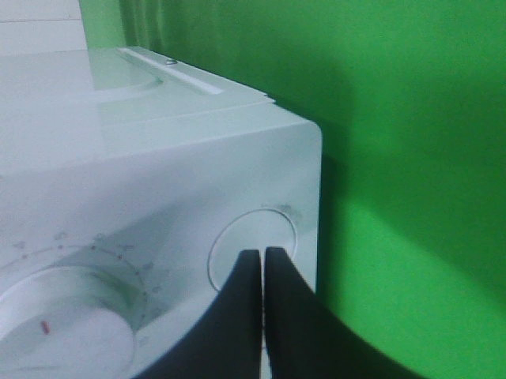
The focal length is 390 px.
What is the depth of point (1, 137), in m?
0.12
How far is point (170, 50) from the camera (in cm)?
32.3
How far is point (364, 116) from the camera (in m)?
0.14
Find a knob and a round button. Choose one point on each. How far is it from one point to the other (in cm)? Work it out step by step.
Knob: at (66, 316), depth ≈ 9.9 cm
Round button: at (258, 229), depth ≈ 13.8 cm
Offset in the image plane ≈ 5.1 cm
Depth offset = 13.8 - 9.9 = 3.9 cm
Distance = sqrt(offset in the image plane^2 + depth offset^2) = sqrt(5.1^2 + 3.9^2) = 6.4 cm
